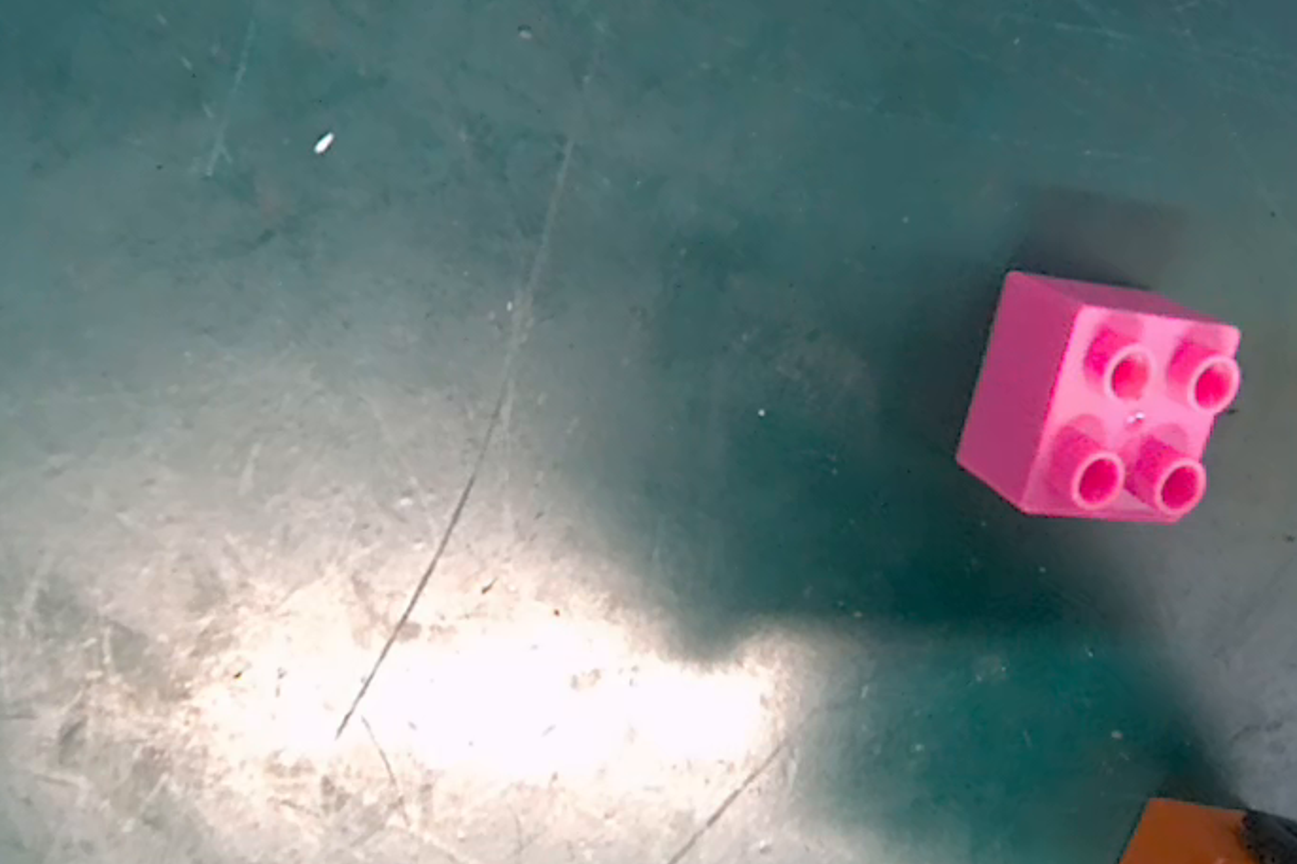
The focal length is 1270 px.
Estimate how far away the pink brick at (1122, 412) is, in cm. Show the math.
Actual size ≈ 3.6 cm
Edge pixels: (981, 372), (1206, 436)
Size in pixels = sqrt((1206 - 981)^2 + (436 - 372)^2) = 234 px
Distance from the camera = focal length * actual size / size in pixels = 1270 * 3.6 / 234 = 19.5 cm
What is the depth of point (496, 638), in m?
0.196
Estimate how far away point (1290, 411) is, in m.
0.233
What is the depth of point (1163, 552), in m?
0.234
